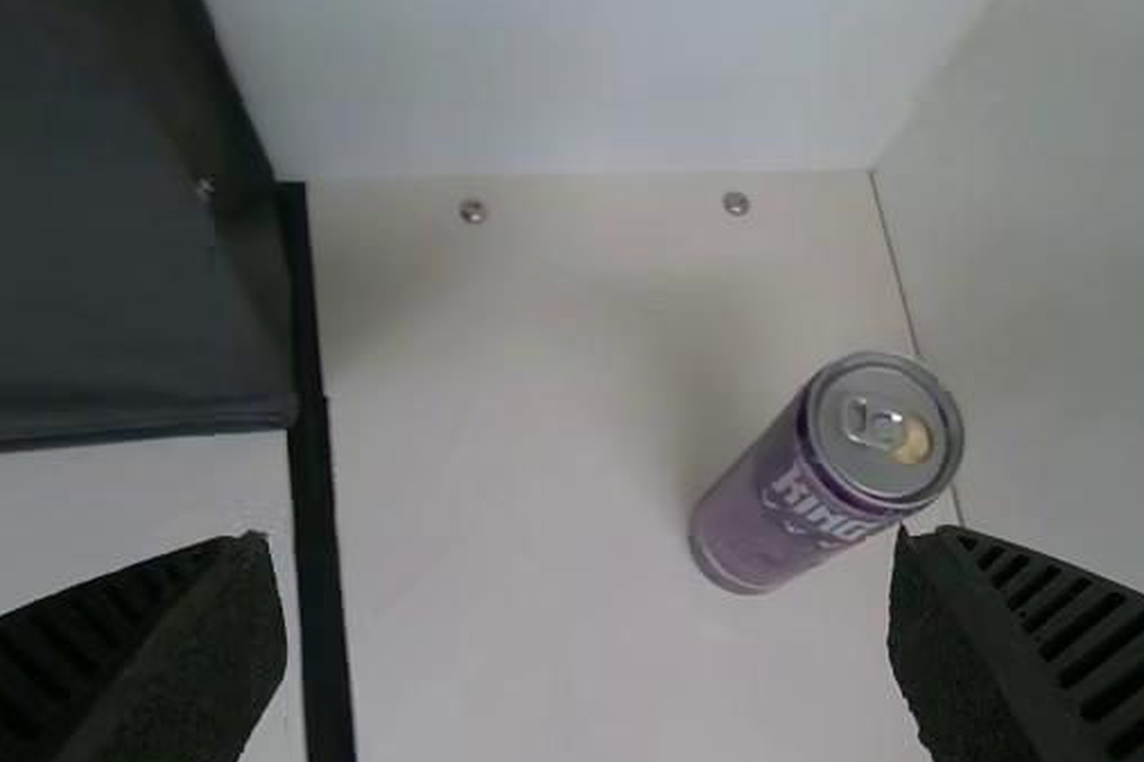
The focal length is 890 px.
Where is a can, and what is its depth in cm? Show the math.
Location: (796, 498)
Edge pixels: (770, 425), (877, 532)
Apparent span = sqrt((877 - 770)^2 + (532 - 425)^2) = 151 px
Actual span ≈ 5.1 cm
Distance = focal length * actual span / apparent span = 890 * 5.1 / 151 = 30.1 cm
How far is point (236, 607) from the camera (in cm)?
10.2
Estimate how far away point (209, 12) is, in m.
0.333
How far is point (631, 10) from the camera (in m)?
0.367
